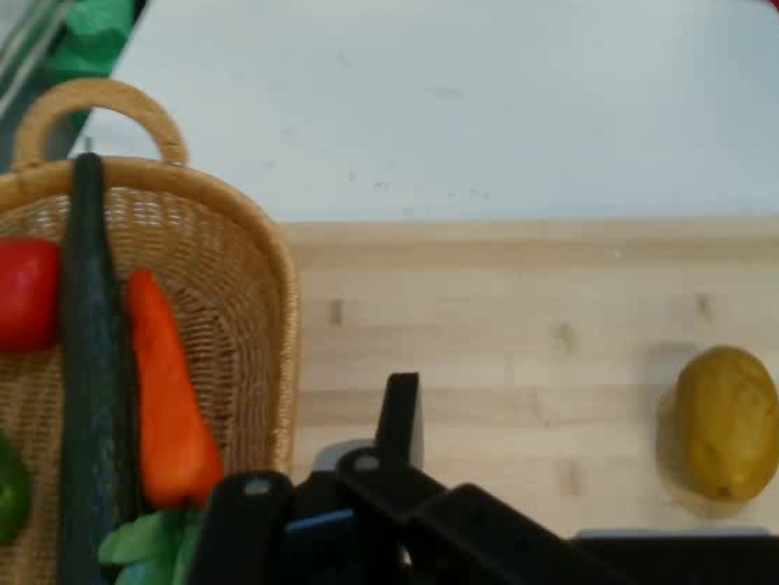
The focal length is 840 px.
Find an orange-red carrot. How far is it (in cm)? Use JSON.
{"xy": [178, 451], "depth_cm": 44.8}
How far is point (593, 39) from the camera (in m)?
0.78
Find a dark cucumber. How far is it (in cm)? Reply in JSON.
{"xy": [98, 486], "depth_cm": 43.4}
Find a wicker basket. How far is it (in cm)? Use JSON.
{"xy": [216, 255], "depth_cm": 54.9}
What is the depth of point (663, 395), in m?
0.54
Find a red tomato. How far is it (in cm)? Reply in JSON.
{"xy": [30, 262], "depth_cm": 49.5}
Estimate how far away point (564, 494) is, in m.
0.49
